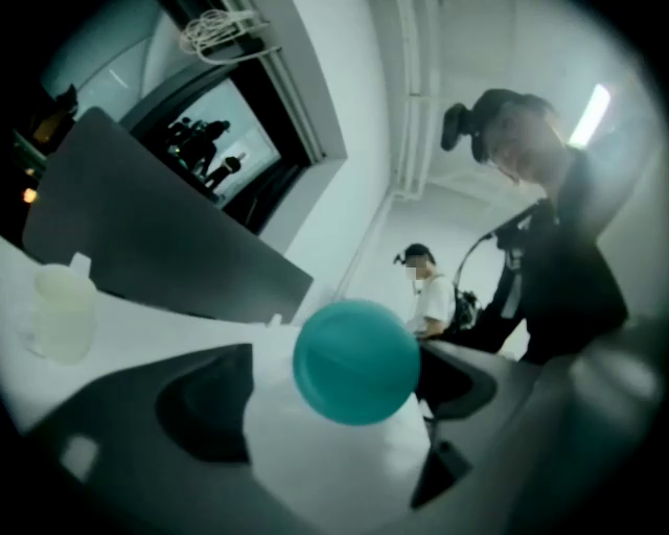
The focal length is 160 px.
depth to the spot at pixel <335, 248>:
121.5 centimeters
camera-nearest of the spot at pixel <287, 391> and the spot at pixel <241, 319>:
the spot at pixel <287, 391>
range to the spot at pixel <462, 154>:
140.5 centimeters
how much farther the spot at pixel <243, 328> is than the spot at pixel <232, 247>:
9.0 centimeters
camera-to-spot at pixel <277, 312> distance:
54.7 centimeters
